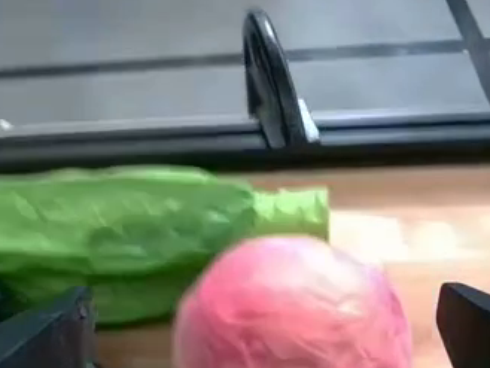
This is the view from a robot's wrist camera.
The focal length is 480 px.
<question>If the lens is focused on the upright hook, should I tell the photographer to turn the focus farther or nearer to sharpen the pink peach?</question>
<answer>Nearer</answer>
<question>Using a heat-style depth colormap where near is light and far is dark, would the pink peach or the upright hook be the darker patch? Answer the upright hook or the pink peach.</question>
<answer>The upright hook</answer>
